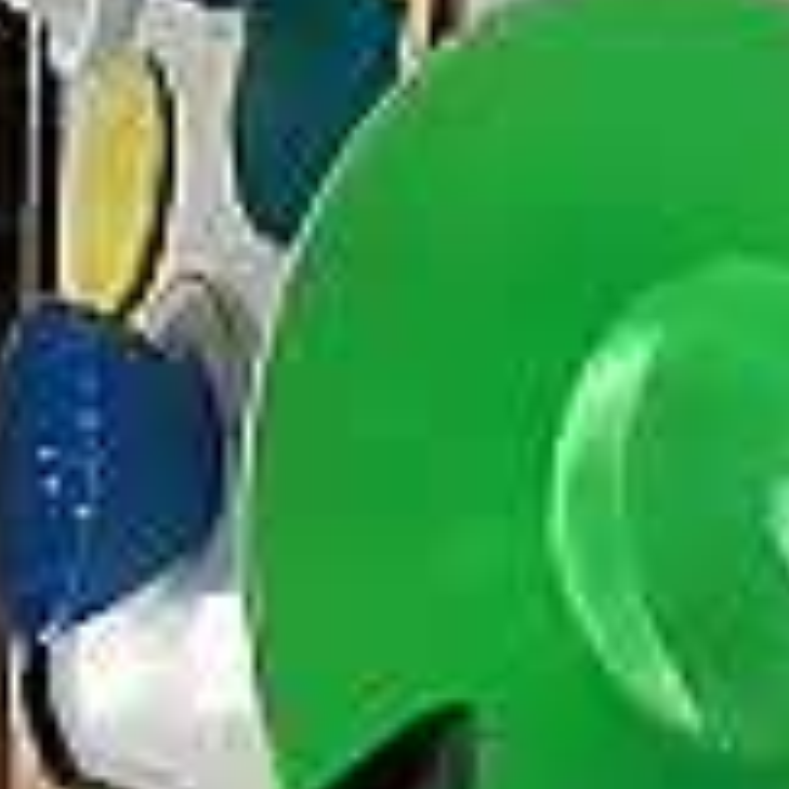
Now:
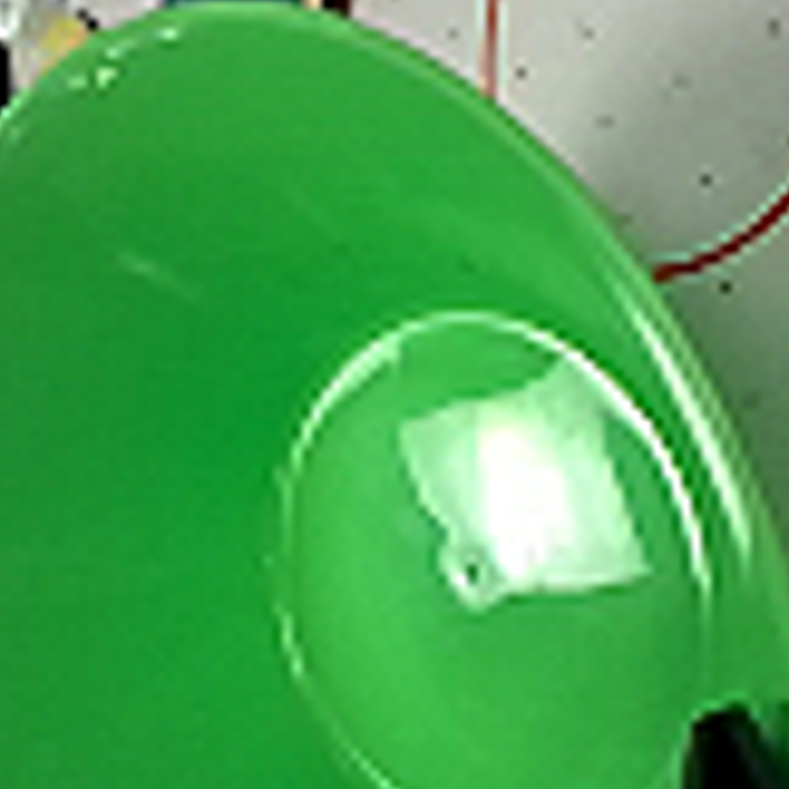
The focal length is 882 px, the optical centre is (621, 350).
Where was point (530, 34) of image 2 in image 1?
hidden
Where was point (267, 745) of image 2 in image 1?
out of view
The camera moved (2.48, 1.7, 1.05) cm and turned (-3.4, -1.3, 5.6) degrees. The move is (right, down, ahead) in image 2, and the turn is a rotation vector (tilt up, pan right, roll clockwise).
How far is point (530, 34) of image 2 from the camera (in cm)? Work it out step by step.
Same point in image 1: hidden, so can't triangulate
Depth by eye ≈ 23.2 cm
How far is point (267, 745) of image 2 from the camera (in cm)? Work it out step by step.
Same point in image 1: out of view, so can't triangulate
Depth by eye ≈ 19.2 cm
